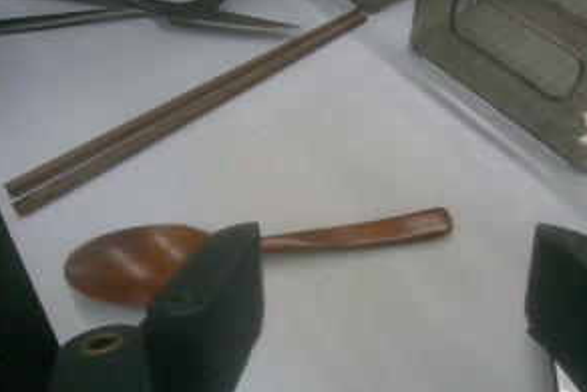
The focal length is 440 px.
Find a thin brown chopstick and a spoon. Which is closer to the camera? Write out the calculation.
Thin brown chopstick: pixel (69, 169), depth ~ 24.5 cm
Spoon: pixel (123, 266), depth ~ 19.2 cm
Depths: 19.2 < 24.5
Closer: spoon
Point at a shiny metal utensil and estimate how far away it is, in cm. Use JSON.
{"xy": [11, 25], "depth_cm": 30.0}
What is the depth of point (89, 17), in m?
0.306
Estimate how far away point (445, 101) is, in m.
0.279
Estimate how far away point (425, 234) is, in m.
0.223
